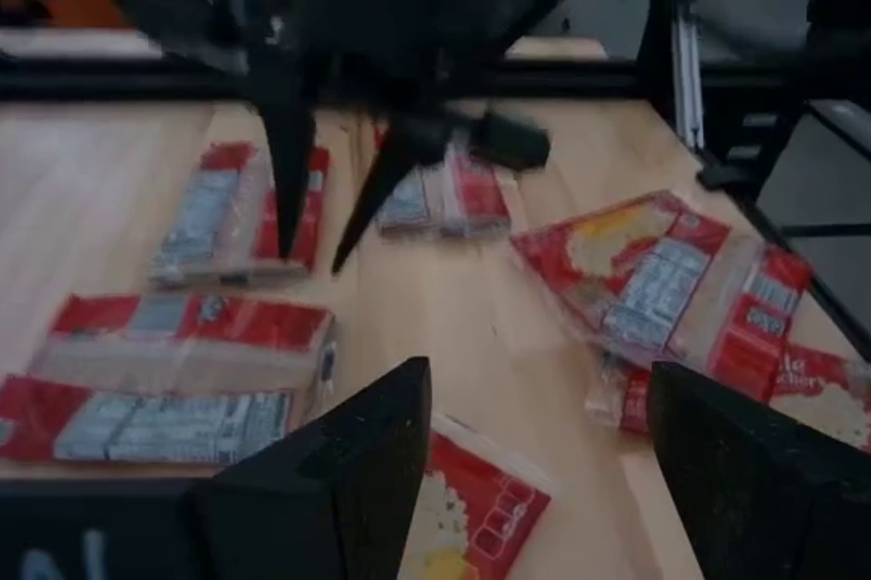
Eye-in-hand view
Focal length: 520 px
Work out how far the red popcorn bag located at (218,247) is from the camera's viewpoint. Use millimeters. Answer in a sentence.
I'd estimate 358 millimetres.
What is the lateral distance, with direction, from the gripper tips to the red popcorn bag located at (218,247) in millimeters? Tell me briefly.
About 205 millimetres left.
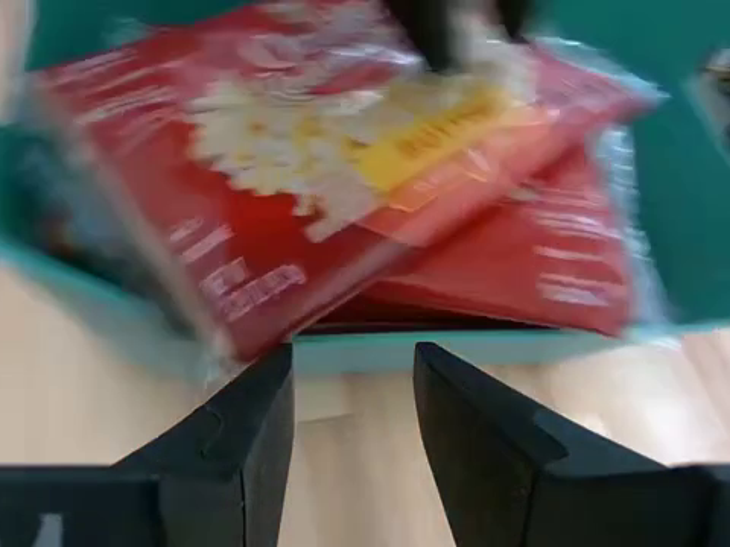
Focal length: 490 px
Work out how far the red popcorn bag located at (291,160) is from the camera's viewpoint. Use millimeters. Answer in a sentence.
I'd estimate 123 millimetres.
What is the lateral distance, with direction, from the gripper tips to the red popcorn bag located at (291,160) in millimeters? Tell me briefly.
About 16 millimetres left.
